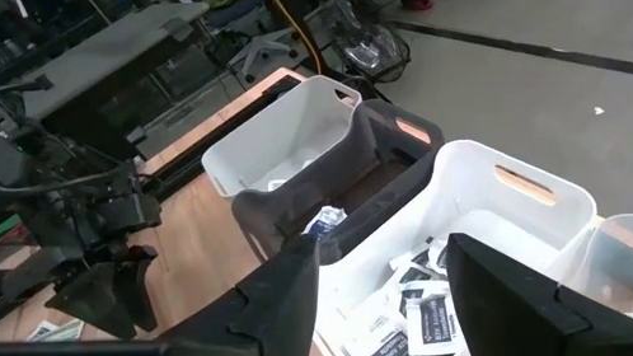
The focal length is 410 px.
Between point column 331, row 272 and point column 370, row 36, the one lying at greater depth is point column 370, row 36.
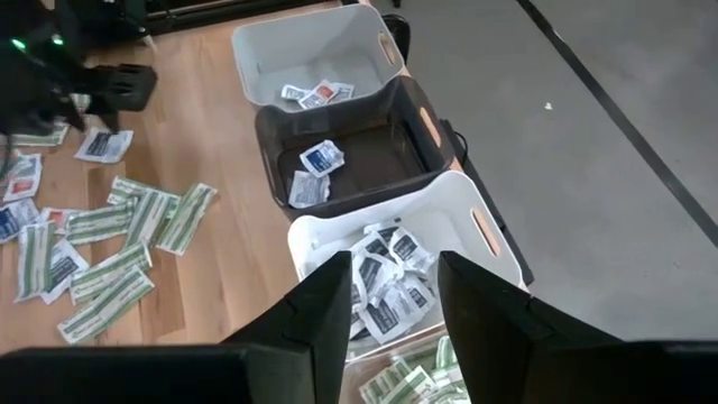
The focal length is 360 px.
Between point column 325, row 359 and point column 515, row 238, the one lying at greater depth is point column 515, row 238.
